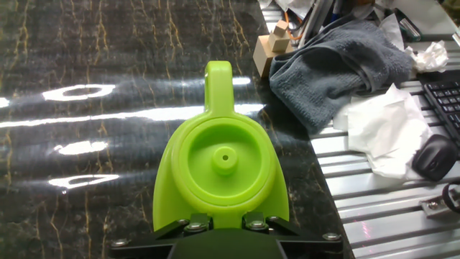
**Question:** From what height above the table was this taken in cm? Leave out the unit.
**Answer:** 50.7

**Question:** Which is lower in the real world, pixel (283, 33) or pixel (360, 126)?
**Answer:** pixel (360, 126)

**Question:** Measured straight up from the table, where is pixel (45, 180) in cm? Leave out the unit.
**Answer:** 0.0

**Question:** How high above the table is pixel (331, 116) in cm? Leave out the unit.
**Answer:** 2.0

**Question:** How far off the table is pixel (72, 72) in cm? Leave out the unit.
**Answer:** 0.0

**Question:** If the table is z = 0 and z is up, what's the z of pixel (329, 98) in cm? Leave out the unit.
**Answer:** 2.9

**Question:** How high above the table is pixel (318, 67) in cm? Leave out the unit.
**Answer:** 5.3

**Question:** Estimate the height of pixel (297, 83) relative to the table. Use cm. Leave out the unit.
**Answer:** 5.6

